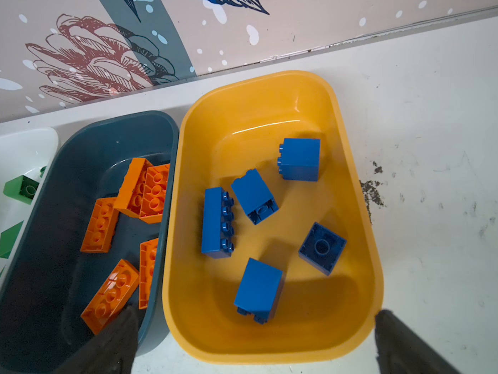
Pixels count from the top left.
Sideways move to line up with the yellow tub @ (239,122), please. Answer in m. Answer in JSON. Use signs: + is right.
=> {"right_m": -0.018}
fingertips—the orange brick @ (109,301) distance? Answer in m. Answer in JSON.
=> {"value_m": 0.230}
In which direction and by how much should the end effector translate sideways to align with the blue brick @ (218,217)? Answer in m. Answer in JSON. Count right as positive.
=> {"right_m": -0.035}
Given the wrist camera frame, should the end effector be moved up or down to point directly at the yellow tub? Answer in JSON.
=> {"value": "up"}
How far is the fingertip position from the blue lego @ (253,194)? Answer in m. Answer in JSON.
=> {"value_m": 0.151}
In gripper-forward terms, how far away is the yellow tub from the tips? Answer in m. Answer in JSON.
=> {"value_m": 0.243}
